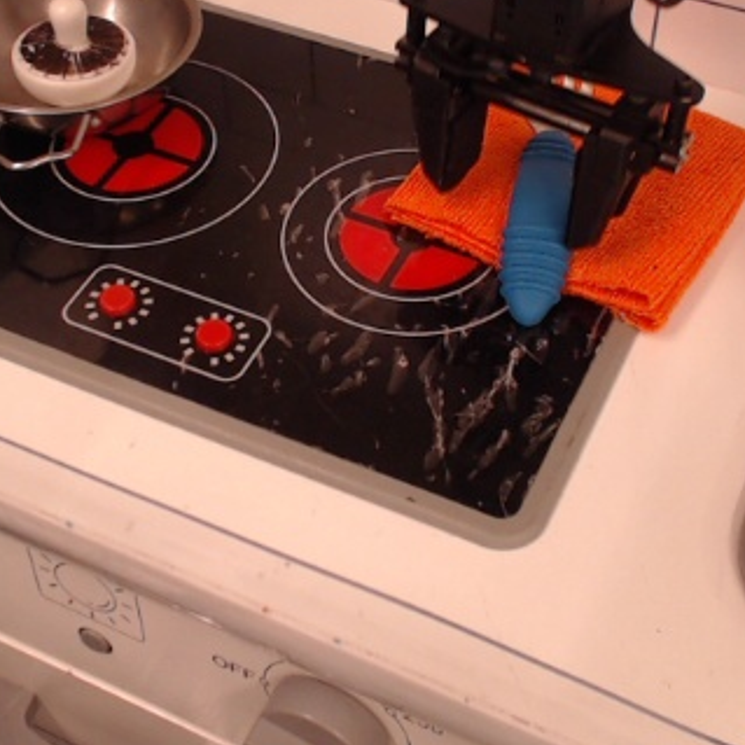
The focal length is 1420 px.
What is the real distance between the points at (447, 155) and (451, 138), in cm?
0.6
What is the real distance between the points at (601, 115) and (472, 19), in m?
0.050
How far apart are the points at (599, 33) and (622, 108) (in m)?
0.025
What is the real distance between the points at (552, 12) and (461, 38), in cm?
4.5
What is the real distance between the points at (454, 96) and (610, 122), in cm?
5.5
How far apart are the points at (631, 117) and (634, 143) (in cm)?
0.8
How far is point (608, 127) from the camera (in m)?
0.428
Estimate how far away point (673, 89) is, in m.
0.418
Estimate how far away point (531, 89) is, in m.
0.447
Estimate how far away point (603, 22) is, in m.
0.433
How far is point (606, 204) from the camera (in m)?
0.441
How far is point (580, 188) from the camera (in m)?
0.443
